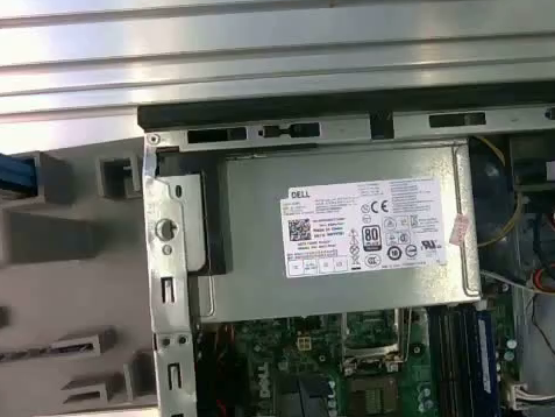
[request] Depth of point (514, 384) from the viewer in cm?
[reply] about 33.7 cm
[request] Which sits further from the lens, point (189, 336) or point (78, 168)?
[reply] point (78, 168)
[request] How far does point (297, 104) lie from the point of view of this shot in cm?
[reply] about 21.1 cm
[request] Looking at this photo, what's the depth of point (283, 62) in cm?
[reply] about 38.7 cm
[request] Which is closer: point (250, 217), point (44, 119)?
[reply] point (250, 217)
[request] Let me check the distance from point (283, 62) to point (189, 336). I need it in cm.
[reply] about 26.0 cm
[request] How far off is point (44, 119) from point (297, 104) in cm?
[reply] about 26.1 cm
